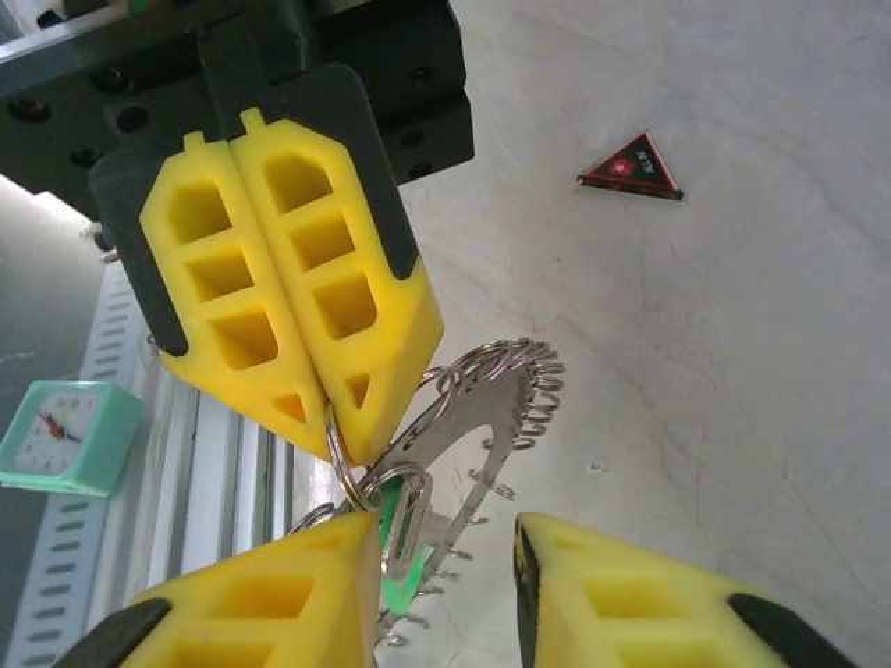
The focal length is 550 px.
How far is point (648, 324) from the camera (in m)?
0.320
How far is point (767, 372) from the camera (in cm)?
29.6
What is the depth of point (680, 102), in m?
0.407
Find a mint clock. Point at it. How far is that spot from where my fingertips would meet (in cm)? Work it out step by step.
Where the fingertips would meet: pixel (447, 542), depth ≈ 9.3 cm
Mint clock: pixel (70, 434), depth ≈ 30.7 cm
Ahead = object depth − fingertip depth = 30.7 − 9.3 = 21.4 cm
Right of the fingertips ≈ -21.0 cm
Down from the fingertips ≈ 2.1 cm
Distance = √(ahead² + right² + down²) = √(21.4² + (-21.0)² + 2.1²) = 30.1 cm
